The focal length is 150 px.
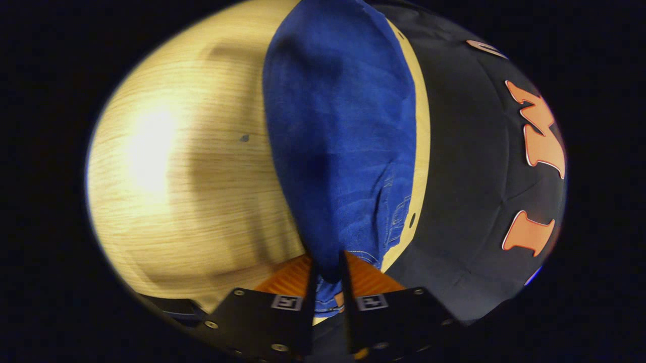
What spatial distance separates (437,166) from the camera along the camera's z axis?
293 millimetres

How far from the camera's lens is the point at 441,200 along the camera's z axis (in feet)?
0.956

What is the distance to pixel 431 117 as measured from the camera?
27.2 cm

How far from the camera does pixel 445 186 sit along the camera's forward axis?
280 millimetres

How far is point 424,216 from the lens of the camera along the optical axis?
13.06 inches
